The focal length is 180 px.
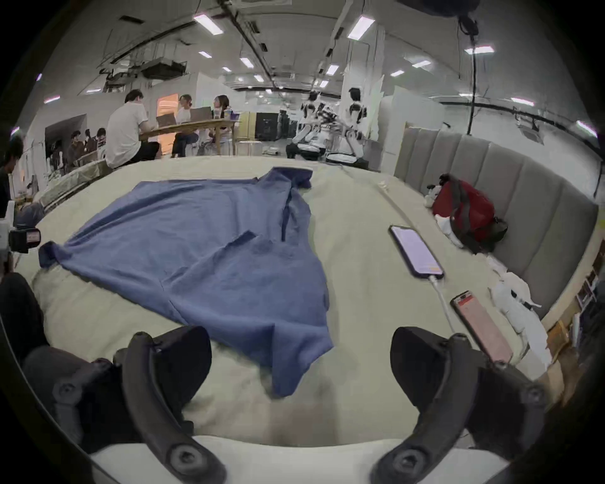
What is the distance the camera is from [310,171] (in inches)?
20.62

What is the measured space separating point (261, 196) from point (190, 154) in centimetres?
278.8

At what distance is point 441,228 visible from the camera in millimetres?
429

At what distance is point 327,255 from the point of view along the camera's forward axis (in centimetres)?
27.9

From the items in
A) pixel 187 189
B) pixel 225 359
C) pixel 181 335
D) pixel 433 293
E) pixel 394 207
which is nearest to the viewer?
pixel 181 335

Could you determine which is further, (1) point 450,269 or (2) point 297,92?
(2) point 297,92

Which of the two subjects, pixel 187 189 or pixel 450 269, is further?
pixel 187 189

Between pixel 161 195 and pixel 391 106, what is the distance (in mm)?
3326

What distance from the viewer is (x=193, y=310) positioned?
149mm

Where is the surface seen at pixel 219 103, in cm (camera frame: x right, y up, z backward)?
(-120.1, 200.2, -190.7)

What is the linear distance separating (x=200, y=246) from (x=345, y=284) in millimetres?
224

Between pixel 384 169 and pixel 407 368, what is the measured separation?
3.284 m

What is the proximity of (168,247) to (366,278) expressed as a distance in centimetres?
31.3

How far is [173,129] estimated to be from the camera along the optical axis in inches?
53.28

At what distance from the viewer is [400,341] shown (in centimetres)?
7.9

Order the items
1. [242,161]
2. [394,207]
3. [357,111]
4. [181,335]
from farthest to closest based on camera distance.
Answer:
[357,111]
[242,161]
[394,207]
[181,335]

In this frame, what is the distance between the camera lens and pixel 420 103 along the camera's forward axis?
191.1 cm

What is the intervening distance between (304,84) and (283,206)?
845.8cm

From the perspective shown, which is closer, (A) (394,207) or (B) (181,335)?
(B) (181,335)

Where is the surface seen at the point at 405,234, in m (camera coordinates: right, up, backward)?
(0.230, 0.017, -0.362)

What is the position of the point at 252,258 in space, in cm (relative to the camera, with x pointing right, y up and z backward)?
(-6.5, -2.1, -22.8)

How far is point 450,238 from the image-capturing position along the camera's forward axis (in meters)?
0.389

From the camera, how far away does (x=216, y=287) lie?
0.184 metres
